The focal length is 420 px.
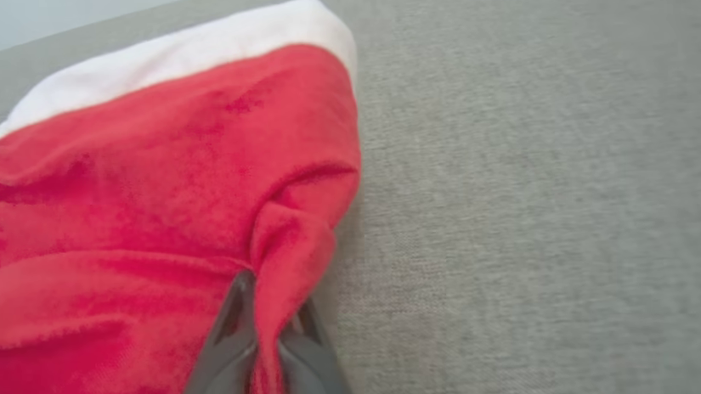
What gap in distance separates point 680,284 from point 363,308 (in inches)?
3.31

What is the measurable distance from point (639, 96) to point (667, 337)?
9.6cm

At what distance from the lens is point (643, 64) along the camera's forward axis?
185 millimetres

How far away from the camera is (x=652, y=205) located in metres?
0.138

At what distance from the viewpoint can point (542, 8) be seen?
0.224 meters

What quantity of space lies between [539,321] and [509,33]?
14.3cm

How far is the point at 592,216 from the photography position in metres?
0.137

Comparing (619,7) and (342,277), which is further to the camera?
(619,7)

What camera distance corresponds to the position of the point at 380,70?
20.0 centimetres

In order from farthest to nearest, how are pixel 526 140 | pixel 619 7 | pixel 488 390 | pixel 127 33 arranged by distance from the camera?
pixel 127 33 > pixel 619 7 > pixel 526 140 > pixel 488 390

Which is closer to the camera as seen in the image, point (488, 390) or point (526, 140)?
point (488, 390)

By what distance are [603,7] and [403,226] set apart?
157 mm

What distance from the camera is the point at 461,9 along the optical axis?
0.233 m

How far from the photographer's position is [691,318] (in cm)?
11.4

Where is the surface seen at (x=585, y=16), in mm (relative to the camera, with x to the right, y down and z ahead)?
(103, -78, 215)

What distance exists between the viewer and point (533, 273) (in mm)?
124

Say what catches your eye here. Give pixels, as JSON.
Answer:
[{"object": "garment", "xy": [96, 272]}]

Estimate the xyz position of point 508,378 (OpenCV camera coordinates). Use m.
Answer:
(0.040, 0.046, 0.106)
